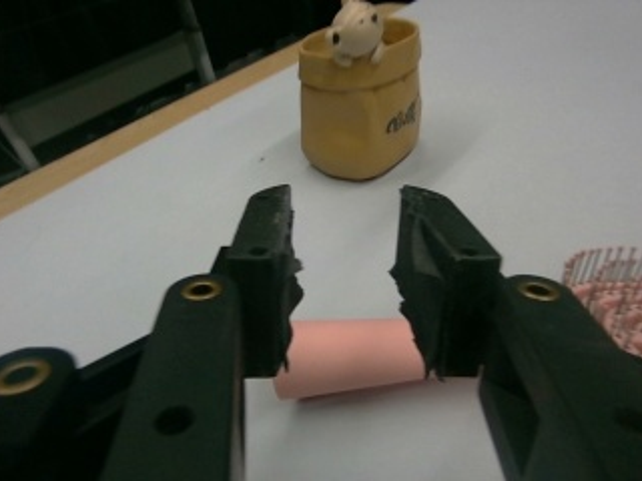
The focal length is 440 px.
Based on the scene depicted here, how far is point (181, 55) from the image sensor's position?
1.73 m

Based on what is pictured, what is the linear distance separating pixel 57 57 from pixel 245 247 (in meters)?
1.79

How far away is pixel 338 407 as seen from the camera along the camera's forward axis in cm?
16.9

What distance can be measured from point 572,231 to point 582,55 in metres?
0.25

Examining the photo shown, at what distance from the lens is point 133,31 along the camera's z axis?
1623 mm

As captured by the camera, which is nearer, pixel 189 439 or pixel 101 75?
pixel 189 439

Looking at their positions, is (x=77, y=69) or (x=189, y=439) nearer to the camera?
(x=189, y=439)

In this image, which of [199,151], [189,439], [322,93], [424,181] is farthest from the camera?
[199,151]

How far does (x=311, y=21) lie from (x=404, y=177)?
159.6 cm

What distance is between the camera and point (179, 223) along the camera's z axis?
0.28m

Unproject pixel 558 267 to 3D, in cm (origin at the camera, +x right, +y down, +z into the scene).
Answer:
(11.3, 1.3, 20.7)

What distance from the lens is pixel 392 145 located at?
0.890 ft

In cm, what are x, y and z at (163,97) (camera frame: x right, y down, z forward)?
(-63.5, -57.8, 174.4)

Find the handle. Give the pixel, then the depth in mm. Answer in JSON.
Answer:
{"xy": [348, 355], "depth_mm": 159}

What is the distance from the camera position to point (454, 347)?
85mm

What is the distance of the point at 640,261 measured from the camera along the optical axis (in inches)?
7.99

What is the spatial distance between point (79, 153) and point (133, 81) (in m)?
1.40

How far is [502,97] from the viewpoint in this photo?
1.128 feet
